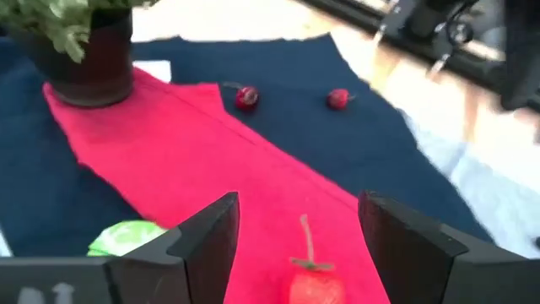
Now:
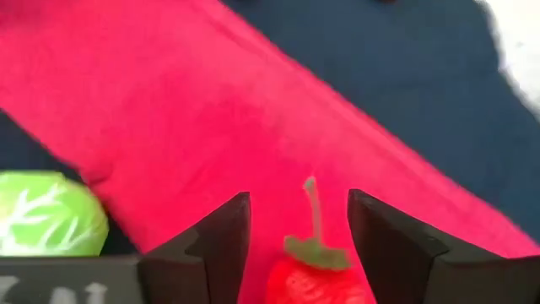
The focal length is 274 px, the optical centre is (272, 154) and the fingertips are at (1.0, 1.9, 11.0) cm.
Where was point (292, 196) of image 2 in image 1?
[291, 234]
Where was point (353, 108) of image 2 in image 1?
[324, 178]
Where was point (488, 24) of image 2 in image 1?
[406, 121]
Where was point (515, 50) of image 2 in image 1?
[426, 137]
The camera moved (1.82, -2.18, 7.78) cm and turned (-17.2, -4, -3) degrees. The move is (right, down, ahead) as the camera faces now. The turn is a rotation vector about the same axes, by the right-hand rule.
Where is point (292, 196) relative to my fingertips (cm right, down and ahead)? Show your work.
In image 1: (291, 234)
Lens distortion: small
With the camera's turn undone = (291, 234) rotated by (17.2, 4, 3) degrees = (307, 151)
Disparity in y = 151 - 196 = -45 px
Pixels from centre = 151 - 154 = -3 px
Depth = (focal length · move down - pixels from centre · move ahead) / disparity = (274 · (-2.18) - (-3) · 7.78) / (-45) = (-597.32 - (-23.34)) / (-45) = -573.98 / (-45) = 12.8 cm
Right of the camera = (x - centre x) · depth / focal length = (292 - 272) · 12.8 / 274 = 0.9 cm
Down from the camera = (y - centre y) · depth / focal length = (196 - 154) · 12.8 / 274 = 2.0 cm
From the fingertips = (right, down, depth) - fingertips = (0.9, 2.0, 12.8) - (1.0, 1.9, 11.0) = (-0.1, 0.1, 1.8) cm
Between the fingers? no
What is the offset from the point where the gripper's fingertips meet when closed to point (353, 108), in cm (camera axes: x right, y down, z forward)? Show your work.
In image 1: (324, 178)
Lens distortion: small
With the camera's turn undone = (324, 178) rotated by (17.2, 4, 3) degrees = (346, 98)
Disparity in y = 98 - 108 = -10 px
Pixels from centre = 98 - 154 = -56 px
Depth = (focal length · move down - pixels from centre · move ahead) / disparity = (274 · (-2.18) - (-56) · 7.78) / (-10) = (-597.32 - (-435.68)) / (-10) = -161.64 / (-10) = 16.2 cm
Right of the camera = (x - centre x) · depth / focal length = (353 - 272) · 16.2 / 274 = 4.8 cm
Down from the camera = (y - centre y) · depth / focal length = (108 - 154) · 16.2 / 274 = -2.7 cm
From the fingertips = (right, down, depth) - fingertips = (4.8, -2.7, 16.2) - (1.0, 1.9, 11.0) = (3.8, -4.6, 5.2) cm
Between the fingers? no
